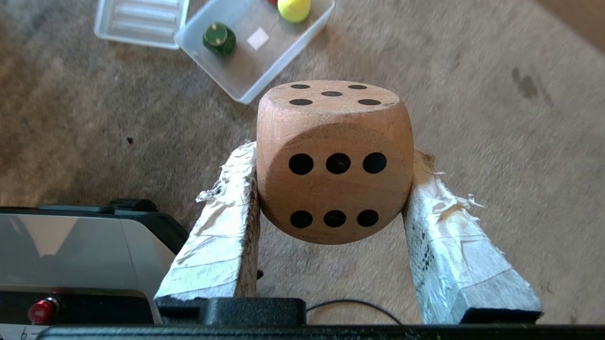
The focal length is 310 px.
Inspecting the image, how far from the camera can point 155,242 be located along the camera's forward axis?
1.320 feet

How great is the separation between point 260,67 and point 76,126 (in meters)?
0.42

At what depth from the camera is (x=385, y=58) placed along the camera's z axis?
646mm

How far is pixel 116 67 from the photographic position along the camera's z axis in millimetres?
650

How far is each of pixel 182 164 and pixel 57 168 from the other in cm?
27.1

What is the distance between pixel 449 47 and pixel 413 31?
8.6 cm

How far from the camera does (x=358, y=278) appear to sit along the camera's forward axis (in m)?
0.64

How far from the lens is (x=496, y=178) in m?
0.64

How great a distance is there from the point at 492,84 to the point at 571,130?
197mm

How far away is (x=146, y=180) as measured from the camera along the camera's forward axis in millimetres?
644

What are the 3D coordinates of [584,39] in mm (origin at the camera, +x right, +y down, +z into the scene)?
(605, -284, 650)

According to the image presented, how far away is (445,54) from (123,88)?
27.25 inches

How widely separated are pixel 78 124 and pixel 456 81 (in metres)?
0.81

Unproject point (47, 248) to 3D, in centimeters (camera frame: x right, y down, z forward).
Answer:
(-34.5, 10.3, 40.7)

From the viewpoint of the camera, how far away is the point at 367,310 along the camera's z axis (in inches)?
25.15

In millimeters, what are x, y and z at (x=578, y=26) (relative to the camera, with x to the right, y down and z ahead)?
(592, -313, 650)

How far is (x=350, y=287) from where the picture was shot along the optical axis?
63.5 cm

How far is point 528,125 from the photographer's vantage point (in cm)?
64.6
